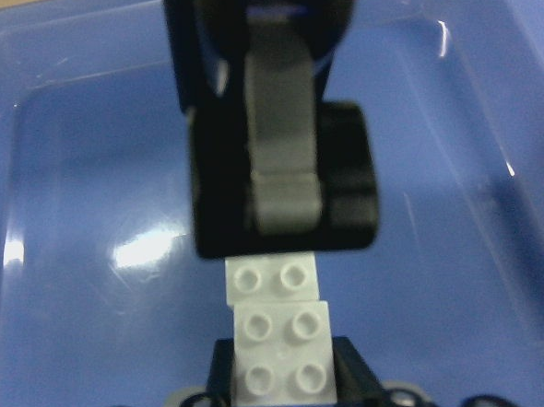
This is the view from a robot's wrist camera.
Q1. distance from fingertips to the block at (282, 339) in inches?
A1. roughly 1.0 inches

